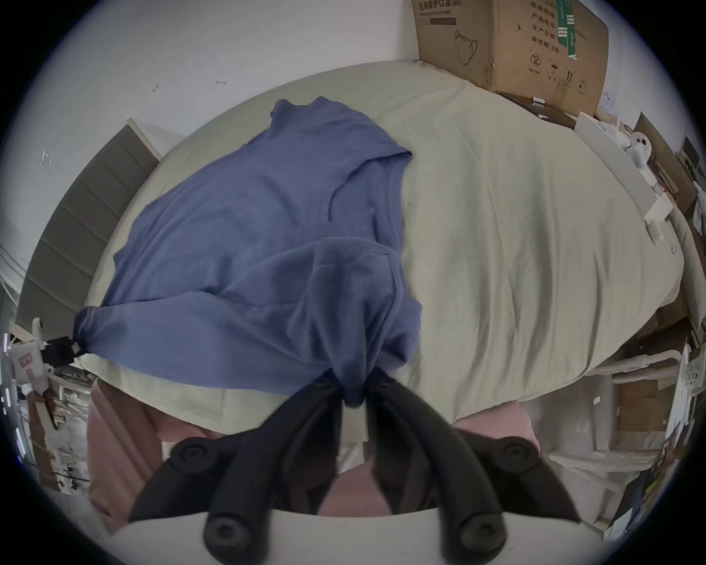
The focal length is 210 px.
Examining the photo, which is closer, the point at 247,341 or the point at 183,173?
the point at 247,341

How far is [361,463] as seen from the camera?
0.113 metres

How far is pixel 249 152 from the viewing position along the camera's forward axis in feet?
0.987

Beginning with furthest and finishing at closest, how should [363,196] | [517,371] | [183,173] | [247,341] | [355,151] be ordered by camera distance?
1. [183,173]
2. [355,151]
3. [363,196]
4. [247,341]
5. [517,371]

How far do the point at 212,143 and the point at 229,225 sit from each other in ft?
1.545

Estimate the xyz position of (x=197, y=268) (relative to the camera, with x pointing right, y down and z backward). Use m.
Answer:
(-0.178, -0.016, -0.201)

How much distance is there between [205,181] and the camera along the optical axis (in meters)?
0.294

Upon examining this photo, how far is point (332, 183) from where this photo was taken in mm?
209

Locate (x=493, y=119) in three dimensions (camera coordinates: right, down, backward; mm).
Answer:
(241, -279, -237)

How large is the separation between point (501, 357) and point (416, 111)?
37.0cm

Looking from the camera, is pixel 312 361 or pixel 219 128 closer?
pixel 312 361

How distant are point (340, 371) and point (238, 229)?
0.195 meters

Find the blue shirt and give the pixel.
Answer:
(242, 243)

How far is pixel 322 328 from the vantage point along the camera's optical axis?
123 millimetres

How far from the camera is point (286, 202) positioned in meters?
0.209

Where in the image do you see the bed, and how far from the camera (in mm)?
(517, 236), 148 mm

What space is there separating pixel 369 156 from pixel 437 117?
169mm

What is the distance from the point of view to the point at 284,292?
0.158 m

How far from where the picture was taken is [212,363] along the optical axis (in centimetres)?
14.7
